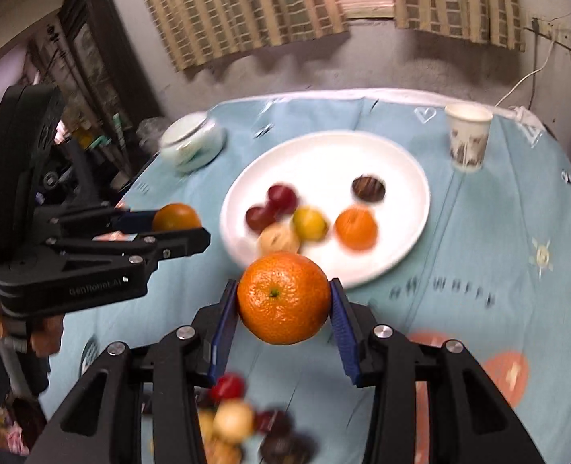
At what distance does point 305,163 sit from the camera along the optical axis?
1.176 ft

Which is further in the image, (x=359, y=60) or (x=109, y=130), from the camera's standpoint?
(x=109, y=130)

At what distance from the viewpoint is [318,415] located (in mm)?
169

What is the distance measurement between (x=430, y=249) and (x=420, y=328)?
8.6cm

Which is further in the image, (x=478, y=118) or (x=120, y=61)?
(x=120, y=61)

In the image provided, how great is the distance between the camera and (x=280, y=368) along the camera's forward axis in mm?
206

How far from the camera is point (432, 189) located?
0.27 metres

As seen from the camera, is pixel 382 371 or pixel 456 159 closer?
pixel 382 371

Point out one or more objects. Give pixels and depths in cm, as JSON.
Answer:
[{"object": "brighter orange", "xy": [284, 297], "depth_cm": 9.6}]

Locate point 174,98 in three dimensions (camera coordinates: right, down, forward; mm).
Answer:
(-695, -823, 1264)

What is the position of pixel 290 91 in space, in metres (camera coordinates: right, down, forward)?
(0.023, -0.639, 1.000)

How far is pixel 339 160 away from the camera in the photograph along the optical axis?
341 millimetres

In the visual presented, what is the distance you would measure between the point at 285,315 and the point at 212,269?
8.76 inches

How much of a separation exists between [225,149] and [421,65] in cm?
80.0

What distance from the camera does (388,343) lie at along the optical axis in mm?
67

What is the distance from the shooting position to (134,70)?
3.533 ft

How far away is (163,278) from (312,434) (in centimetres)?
26.6

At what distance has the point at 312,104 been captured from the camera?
48.3 centimetres
